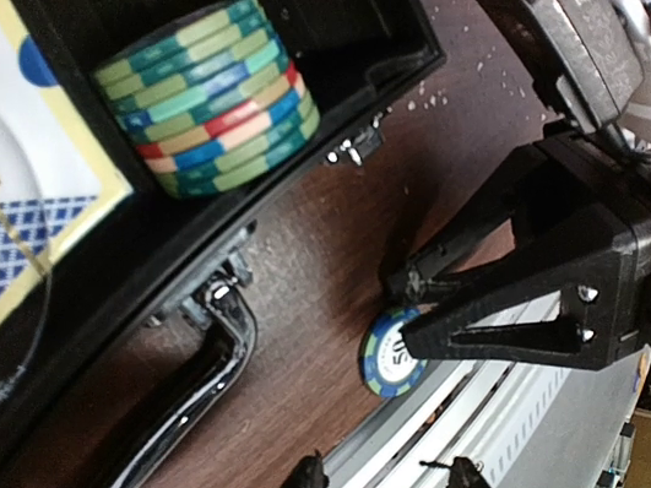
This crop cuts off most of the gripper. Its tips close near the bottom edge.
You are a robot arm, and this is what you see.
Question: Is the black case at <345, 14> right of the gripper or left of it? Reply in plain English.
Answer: To bring the tool in line with the black case at <345, 14>, nudge it left.

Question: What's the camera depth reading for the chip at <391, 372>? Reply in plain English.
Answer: The distance between the camera and the chip at <391, 372> comes out to 16.7 cm.

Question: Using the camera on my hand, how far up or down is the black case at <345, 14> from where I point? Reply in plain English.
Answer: In the gripper's frame, the black case at <345, 14> sits relative to its pointing line, up or down, at 11.1 cm up.

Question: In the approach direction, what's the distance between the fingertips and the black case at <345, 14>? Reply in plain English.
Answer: Projected onto the approach axis, the distance from the fingertips to the black case at <345, 14> comes to 7.4 cm.

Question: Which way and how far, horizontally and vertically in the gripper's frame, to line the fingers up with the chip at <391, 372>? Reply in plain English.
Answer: The alignment correction needed for the chip at <391, 372> in the tool frame is 0.2 cm right and 2.3 cm down.

